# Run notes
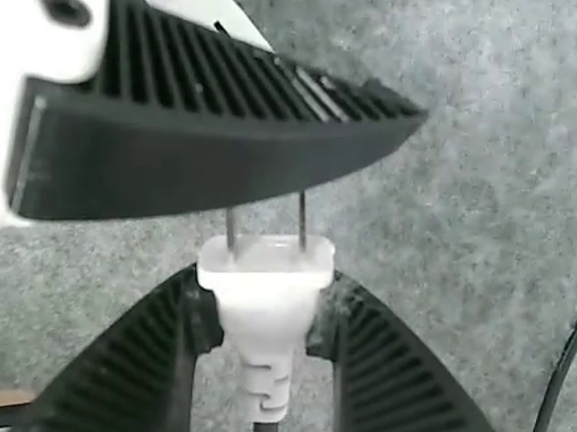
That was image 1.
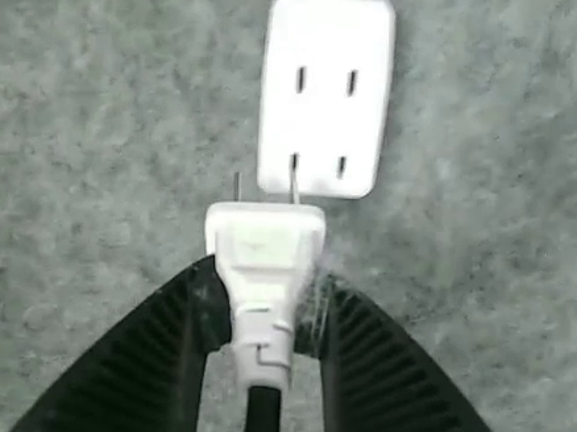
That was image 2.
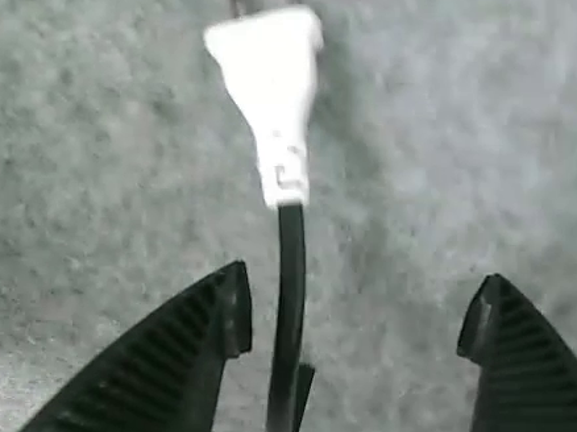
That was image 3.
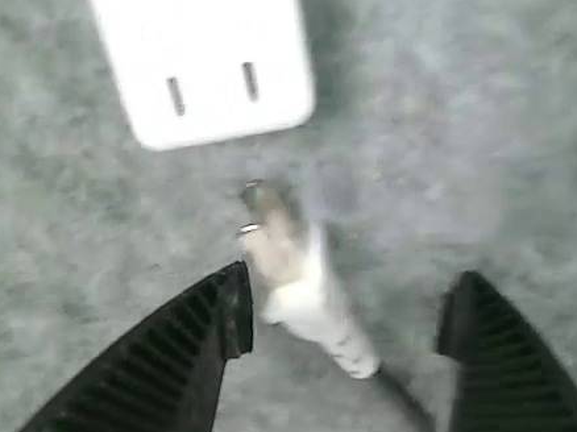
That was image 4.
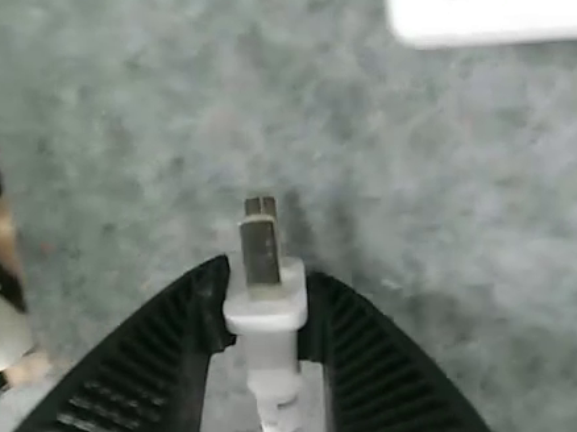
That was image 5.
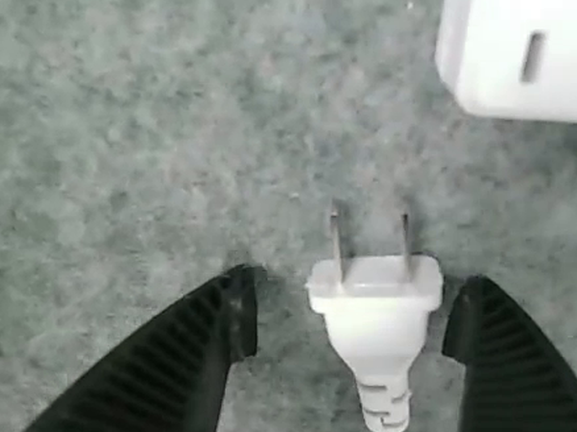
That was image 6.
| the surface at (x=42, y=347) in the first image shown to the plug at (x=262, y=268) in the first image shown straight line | 137 mm |
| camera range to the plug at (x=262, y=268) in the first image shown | 120 mm |
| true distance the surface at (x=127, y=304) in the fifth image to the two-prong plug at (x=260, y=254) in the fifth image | 70 mm |
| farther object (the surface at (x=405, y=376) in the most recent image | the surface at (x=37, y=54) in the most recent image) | The surface at (x=405, y=376) in the most recent image |
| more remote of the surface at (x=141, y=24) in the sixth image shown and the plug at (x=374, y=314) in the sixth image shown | The plug at (x=374, y=314) in the sixth image shown |
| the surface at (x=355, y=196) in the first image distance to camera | 225 mm |
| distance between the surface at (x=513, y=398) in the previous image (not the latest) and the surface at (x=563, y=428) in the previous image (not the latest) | 11 mm |
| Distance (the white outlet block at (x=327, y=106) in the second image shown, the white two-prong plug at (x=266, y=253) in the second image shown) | 50 mm |
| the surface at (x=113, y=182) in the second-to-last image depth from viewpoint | 144 mm |
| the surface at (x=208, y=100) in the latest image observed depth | 114 mm |
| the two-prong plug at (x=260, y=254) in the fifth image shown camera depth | 114 mm |
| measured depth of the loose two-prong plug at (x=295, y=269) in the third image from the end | 133 mm |
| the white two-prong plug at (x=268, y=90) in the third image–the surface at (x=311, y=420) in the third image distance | 126 mm |
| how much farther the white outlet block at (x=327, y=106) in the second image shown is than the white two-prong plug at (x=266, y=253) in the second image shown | 31 mm |
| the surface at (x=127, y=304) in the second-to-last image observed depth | 169 mm |
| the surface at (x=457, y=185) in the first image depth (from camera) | 230 mm |
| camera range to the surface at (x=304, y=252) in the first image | 123 mm |
